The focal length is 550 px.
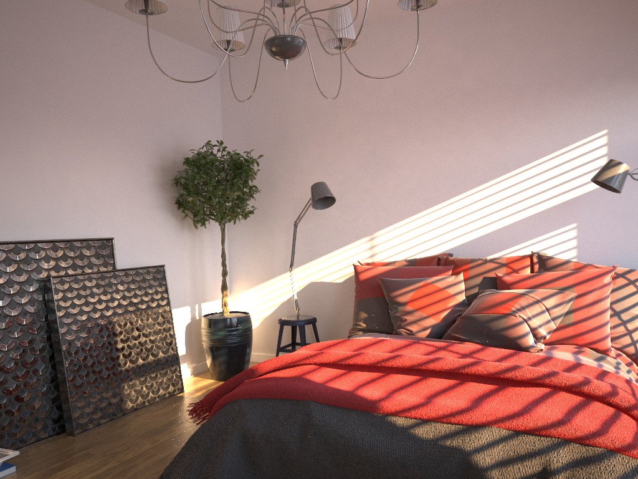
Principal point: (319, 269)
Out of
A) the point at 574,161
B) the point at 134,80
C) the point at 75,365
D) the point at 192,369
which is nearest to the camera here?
the point at 75,365

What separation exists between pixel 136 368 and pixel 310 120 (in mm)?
2540

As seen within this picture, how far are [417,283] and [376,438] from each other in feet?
5.63

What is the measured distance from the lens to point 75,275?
3622 mm

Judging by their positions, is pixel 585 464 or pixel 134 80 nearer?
pixel 585 464

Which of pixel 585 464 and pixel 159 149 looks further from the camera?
pixel 159 149

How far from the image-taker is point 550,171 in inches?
158

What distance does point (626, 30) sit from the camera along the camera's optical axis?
3.74 metres

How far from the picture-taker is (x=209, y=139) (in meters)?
5.12

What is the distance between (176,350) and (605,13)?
3960mm

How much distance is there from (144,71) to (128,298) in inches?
72.2

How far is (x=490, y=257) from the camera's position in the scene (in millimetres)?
4264

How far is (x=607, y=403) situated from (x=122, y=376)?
3.04 m

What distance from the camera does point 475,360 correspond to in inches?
105

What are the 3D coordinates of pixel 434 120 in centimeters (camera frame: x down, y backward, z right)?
(-119, -438, 92)

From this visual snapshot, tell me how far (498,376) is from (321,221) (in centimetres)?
280

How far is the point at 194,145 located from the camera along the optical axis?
16.2 feet

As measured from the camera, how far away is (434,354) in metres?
2.77

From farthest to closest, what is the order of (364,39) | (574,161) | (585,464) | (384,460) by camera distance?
1. (364,39)
2. (574,161)
3. (384,460)
4. (585,464)

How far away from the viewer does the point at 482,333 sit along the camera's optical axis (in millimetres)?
3267

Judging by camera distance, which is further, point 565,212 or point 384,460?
point 565,212

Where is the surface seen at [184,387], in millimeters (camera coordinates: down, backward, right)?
(960, -4527, -1107)

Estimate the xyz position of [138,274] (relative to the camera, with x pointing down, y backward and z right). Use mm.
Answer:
(32, -4121, -1347)
